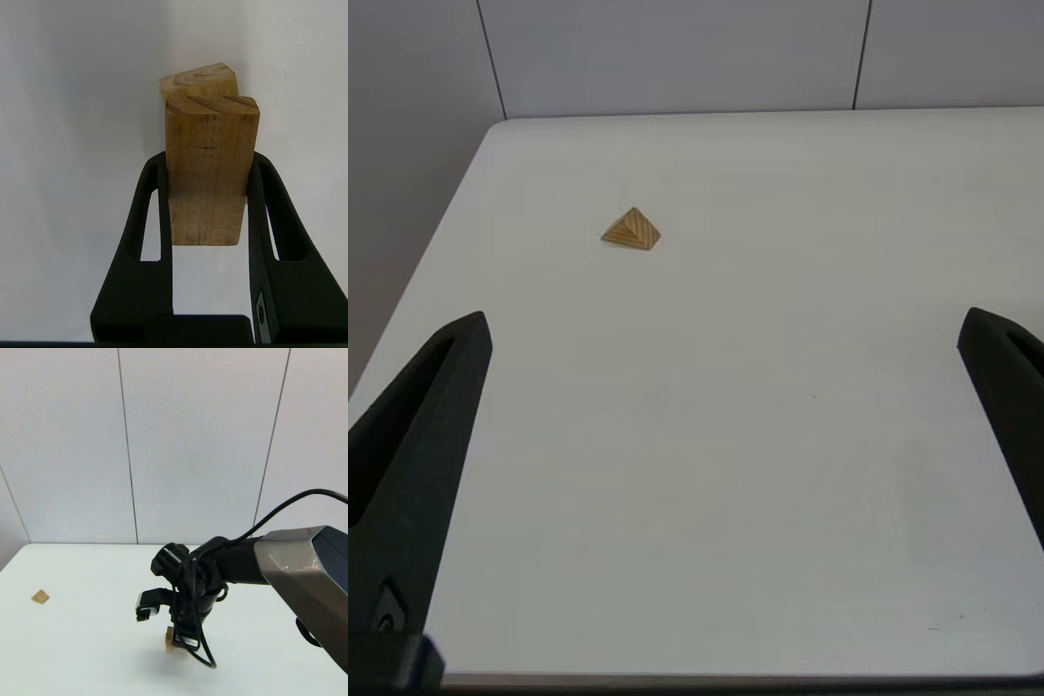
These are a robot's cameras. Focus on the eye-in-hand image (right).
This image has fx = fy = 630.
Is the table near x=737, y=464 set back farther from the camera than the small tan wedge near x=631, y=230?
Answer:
no
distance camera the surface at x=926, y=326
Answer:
It's 46.1 cm away.
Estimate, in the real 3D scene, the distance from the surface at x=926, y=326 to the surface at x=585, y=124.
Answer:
Roughly 43.9 cm in a straight line.
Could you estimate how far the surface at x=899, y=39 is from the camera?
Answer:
66.3 cm, roughly.
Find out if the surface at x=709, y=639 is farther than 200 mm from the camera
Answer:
yes
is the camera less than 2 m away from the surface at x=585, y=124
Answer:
yes
